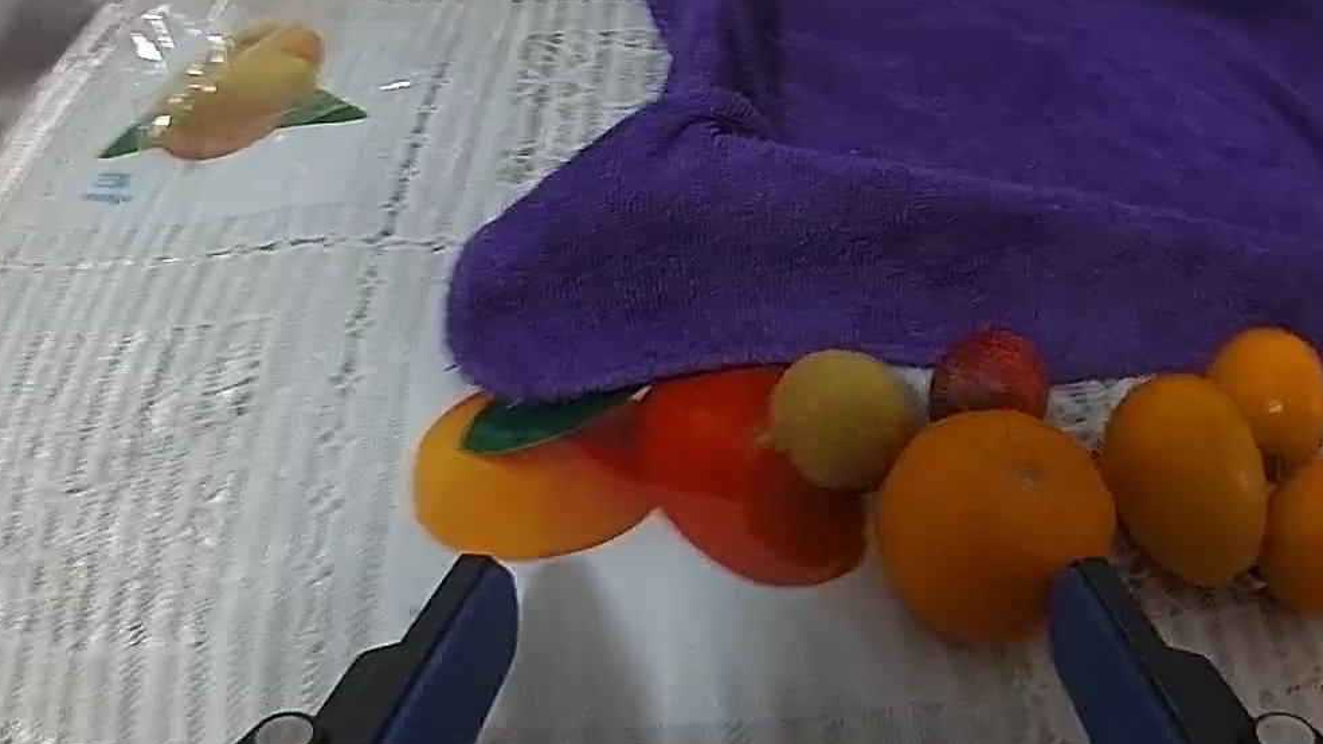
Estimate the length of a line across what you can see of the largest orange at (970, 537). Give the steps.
Physical size ≈ 3.9 cm
Opposite edges: (903, 607), (1070, 435)
Apparent size = √((1070 - 903)² + (607 - 435)²) = 240 px
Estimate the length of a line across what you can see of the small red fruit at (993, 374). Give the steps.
Physical size ≈ 2.3 cm
Opposite edges: (931, 376), (1047, 373)
Apparent size = √((1047 - 931)² + (376 - 373)²) = 116 px
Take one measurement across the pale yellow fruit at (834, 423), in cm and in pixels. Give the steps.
Physical size ≈ 2.4 cm
Opposite edges: (800, 473), (879, 361)
Apparent size = √((879 - 800)² + (473 - 361)²) = 137 px
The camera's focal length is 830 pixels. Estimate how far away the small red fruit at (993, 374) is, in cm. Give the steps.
Depth = focal length · physical size / apparent size = 830 · 2.3 / 116 = 16.5 cm
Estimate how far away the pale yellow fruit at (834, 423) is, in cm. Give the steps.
Depth = focal length · physical size / apparent size = 830 · 2.4 / 137 = 14.5 cm
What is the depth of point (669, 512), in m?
0.141
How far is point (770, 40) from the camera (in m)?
0.231
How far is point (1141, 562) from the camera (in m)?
0.148
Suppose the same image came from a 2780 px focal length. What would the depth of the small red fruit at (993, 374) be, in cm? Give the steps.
Depth = focal length · physical size / apparent size = 2780 · 2.3 / 116 = 55.1 cm
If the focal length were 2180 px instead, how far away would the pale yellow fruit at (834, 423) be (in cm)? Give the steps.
Depth = focal length · physical size / apparent size = 2180 · 2.4 / 137 = 38.2 cm
